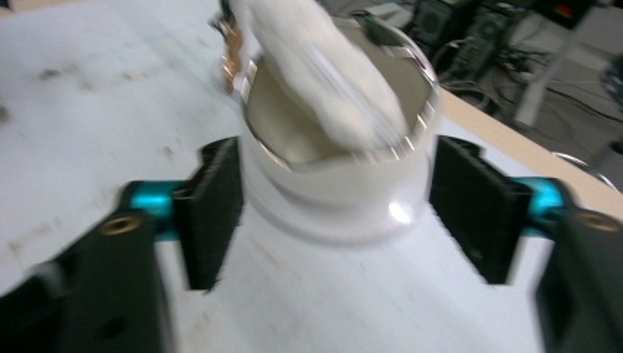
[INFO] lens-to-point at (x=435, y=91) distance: 190 millimetres
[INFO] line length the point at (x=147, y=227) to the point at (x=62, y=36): 424 millimetres
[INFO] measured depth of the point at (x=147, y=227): 69 millimetres
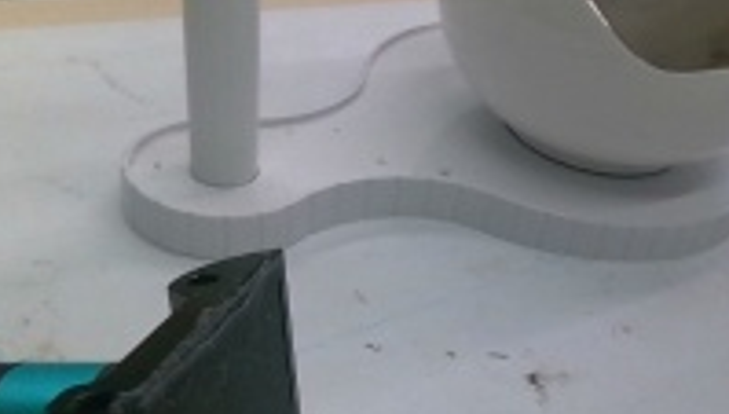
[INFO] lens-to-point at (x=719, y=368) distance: 229 millimetres
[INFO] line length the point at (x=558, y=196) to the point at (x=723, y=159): 89 millimetres
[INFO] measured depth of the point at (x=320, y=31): 373 millimetres
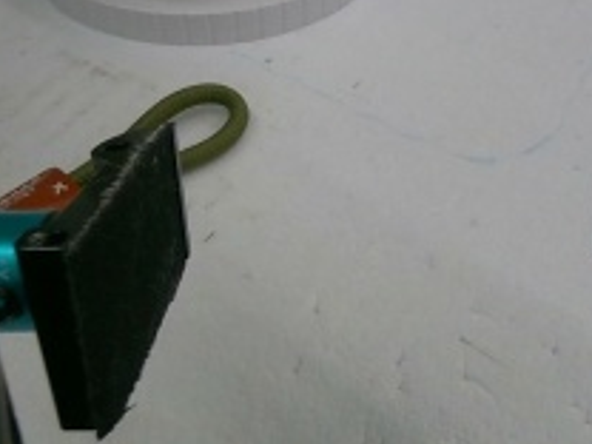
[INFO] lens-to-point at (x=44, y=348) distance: 79 millimetres
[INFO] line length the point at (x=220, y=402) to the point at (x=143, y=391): 21 millimetres
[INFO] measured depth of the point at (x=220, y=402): 167 millimetres
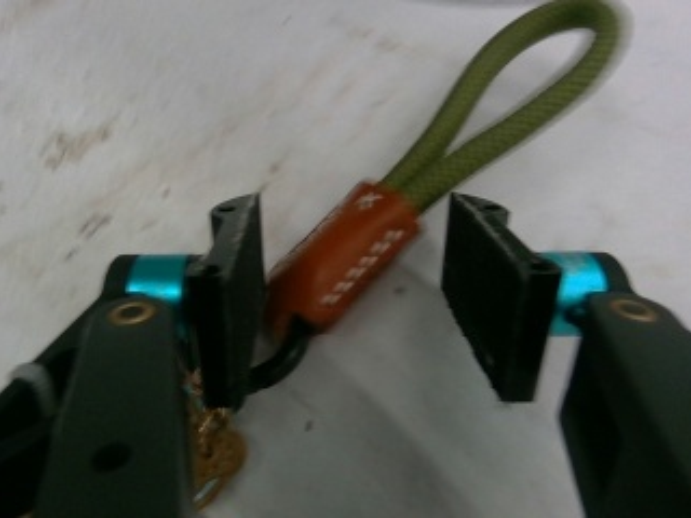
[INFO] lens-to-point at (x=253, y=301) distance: 87 millimetres
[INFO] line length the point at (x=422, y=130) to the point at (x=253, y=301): 70 millimetres
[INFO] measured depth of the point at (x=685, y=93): 130 millimetres
